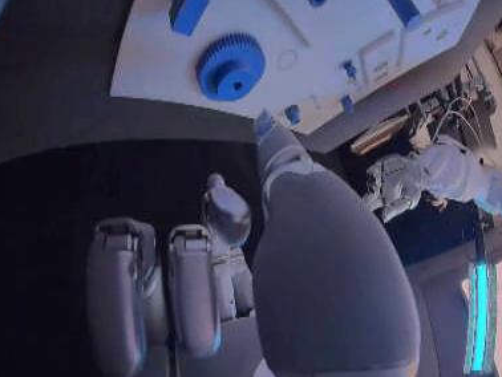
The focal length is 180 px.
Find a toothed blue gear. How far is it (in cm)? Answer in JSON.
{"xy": [231, 65], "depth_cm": 12.1}
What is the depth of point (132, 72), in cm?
9.6
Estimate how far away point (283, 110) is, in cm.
26.0
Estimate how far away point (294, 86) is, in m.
0.21
